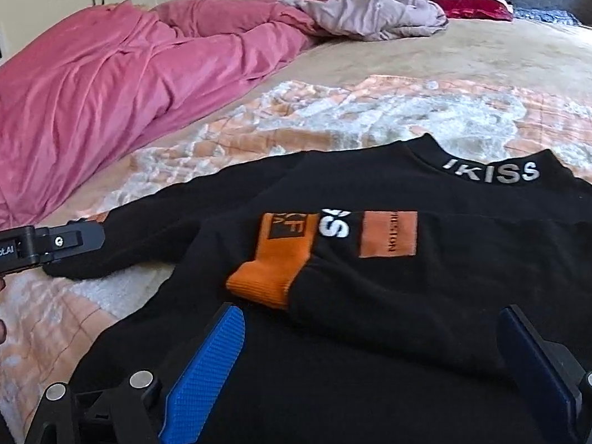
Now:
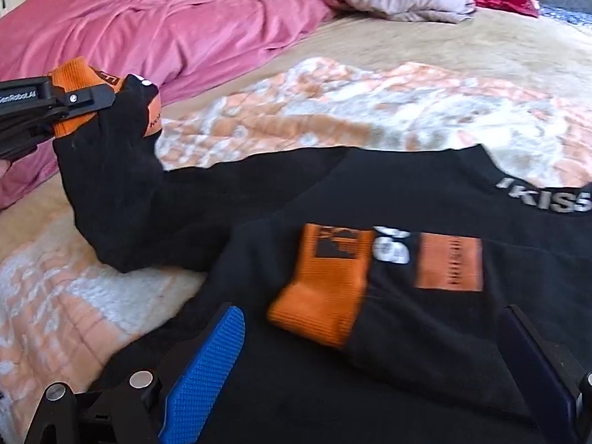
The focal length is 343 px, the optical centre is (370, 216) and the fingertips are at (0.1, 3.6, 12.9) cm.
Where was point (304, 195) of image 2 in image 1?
[264, 192]
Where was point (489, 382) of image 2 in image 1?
[419, 333]
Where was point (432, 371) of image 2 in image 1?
[361, 323]
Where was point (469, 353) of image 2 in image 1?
[399, 307]
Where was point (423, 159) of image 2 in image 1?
[372, 152]
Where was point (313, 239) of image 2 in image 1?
[268, 225]
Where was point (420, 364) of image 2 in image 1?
[350, 315]
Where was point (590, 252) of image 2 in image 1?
[536, 214]
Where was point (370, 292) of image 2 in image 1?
[312, 261]
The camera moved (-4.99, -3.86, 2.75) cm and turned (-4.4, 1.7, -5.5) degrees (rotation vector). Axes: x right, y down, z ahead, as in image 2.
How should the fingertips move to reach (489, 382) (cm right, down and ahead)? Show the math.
In image 1: (419, 333)
Lens distortion: too large to triangulate
Depth ~ 16.1 cm
Right of the camera ~ 6.4 cm
Down from the camera ~ 8.9 cm
From the fingertips = (right, down, depth) - fingertips = (6.4, 8.9, 16.1) - (0.1, 3.6, 12.9) = (6.3, 5.3, 3.2) cm
Between the fingers? no
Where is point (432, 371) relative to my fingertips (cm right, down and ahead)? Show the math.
In image 1: (361, 323)
Lens distortion: too large to triangulate
Depth ~ 17.0 cm
Right of the camera ~ 3.4 cm
Down from the camera ~ 8.4 cm
From the fingertips = (right, down, depth) - fingertips = (3.4, 8.4, 17.0) - (0.1, 3.6, 12.9) = (3.3, 4.8, 4.1) cm
Between the fingers? no
